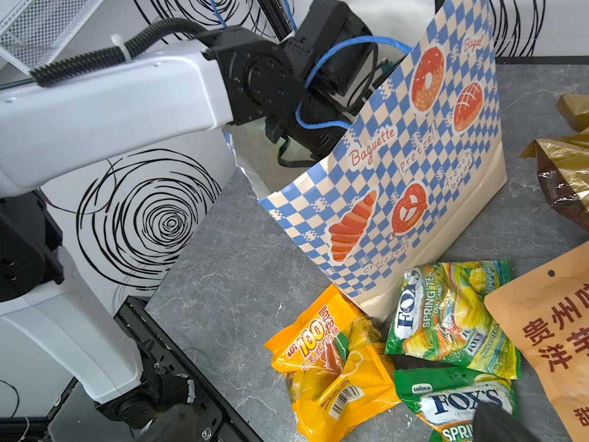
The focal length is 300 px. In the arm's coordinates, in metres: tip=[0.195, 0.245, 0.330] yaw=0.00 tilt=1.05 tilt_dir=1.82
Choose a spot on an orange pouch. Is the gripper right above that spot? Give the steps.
Orange pouch: pixel (327, 350)
Going straight down, the gripper lands at: (434, 427)
Error right in the picture: about -0.117 m
Error up in the picture: about 0.081 m
Picture right, in the arm's axes = (cos(yaw), sin(yaw)) = (cos(0.00), sin(0.00)) = (1.000, 0.000)
Picture up, in the arm's axes = (-sin(yaw), cos(yaw)) = (0.000, 1.000)
Move = error right * picture right + error up * picture up = -0.117 * (1.000, 0.000) + 0.081 * (0.000, 1.000) = (-0.117, 0.081) m
New position = tip + move = (0.195, 0.245) + (-0.117, 0.081) = (0.078, 0.326) m
Length of the move = sqrt((-0.117)^2 + 0.081^2) = 0.142 m
Lined up (within 0.02 m)? 0.142 >= 0.02, so no
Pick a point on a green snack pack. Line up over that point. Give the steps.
Green snack pack: pixel (444, 328)
Going straight down, the gripper lands at: (434, 427)
Error right in the picture: about 0.027 m
Error up in the picture: about 0.093 m
Picture right, in the arm's axes = (cos(yaw), sin(yaw)) = (cos(0.00), sin(0.00)) = (1.000, 0.000)
Picture up, in the arm's axes = (-sin(yaw), cos(yaw)) = (0.000, 1.000)
Move = error right * picture right + error up * picture up = 0.027 * (1.000, 0.000) + 0.093 * (0.000, 1.000) = (0.027, 0.093) m
New position = tip + move = (0.195, 0.245) + (0.027, 0.093) = (0.222, 0.338) m
Length of the move = sqrt(0.027^2 + 0.093^2) = 0.097 m
Lined up already (within 0.02 m)? 0.097 >= 0.02, so no
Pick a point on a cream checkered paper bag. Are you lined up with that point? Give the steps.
Cream checkered paper bag: pixel (374, 212)
Going straight down, the gripper lands at: (434, 427)
Error right in the picture: about -0.009 m
Error up in the picture: about 0.163 m
Picture right, in the arm's axes = (cos(yaw), sin(yaw)) = (cos(0.00), sin(0.00)) = (1.000, 0.000)
Picture up, in the arm's axes = (-sin(yaw), cos(yaw)) = (0.000, 1.000)
Move = error right * picture right + error up * picture up = -0.009 * (1.000, 0.000) + 0.163 * (0.000, 1.000) = (-0.009, 0.163) m
New position = tip + move = (0.195, 0.245) + (-0.009, 0.163) = (0.186, 0.408) m
Length of the move = sqrt((-0.009)^2 + 0.163^2) = 0.163 m
Lined up (within 0.02 m)? 0.163 >= 0.02, so no
